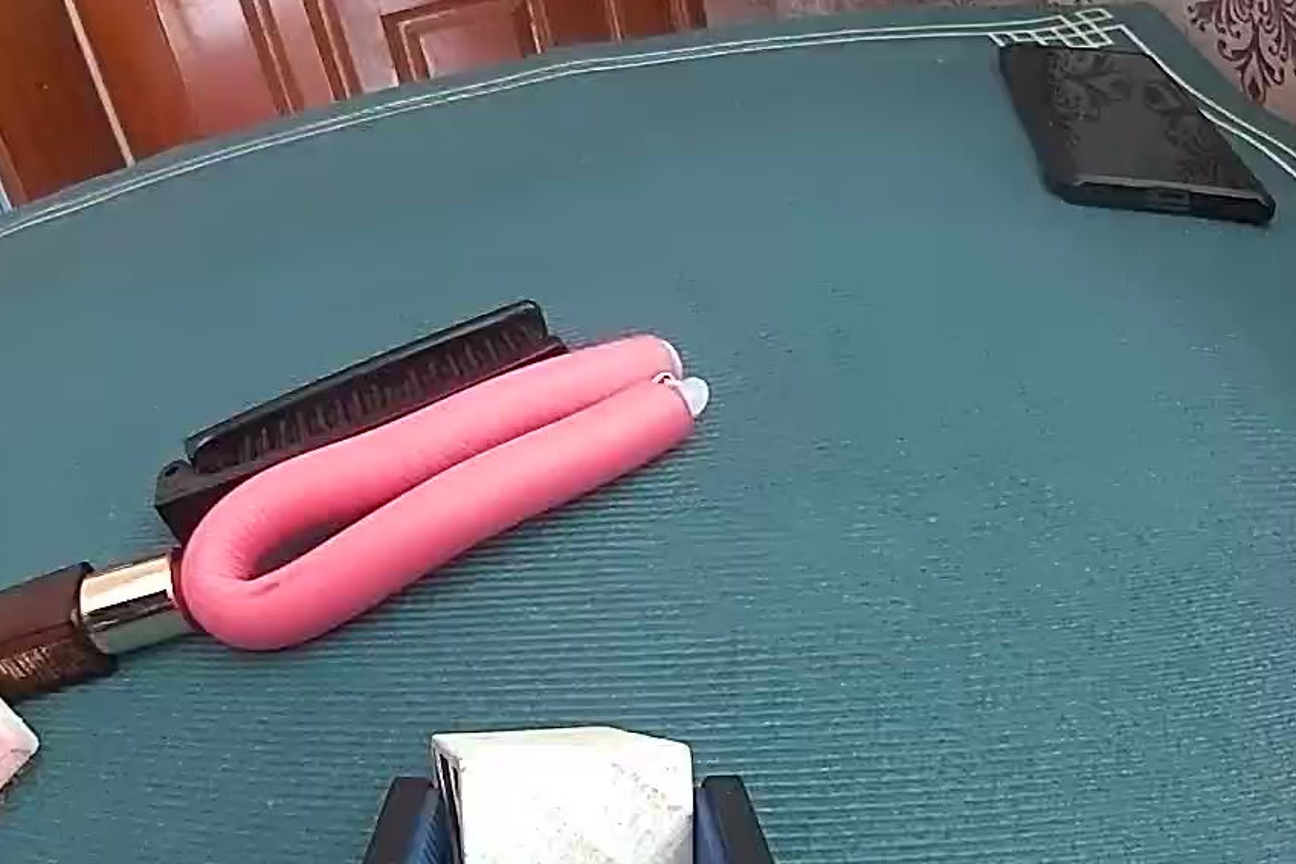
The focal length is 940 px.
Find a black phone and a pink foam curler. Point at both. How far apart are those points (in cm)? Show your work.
Black phone: at (1119, 133), depth ≈ 25.6 cm
Pink foam curler: at (492, 458), depth ≈ 18.3 cm
Gap in the image plane ≈ 24.3 cm
Depth gap = 25.6 − 18.3 = 7.3 cm
Distance = √(gap in the image plane² + depth gap²) = √(24.3² + 7.3²) = 25.4 cm
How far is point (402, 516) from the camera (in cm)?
17.8
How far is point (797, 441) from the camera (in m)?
0.193
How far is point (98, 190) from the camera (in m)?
0.477
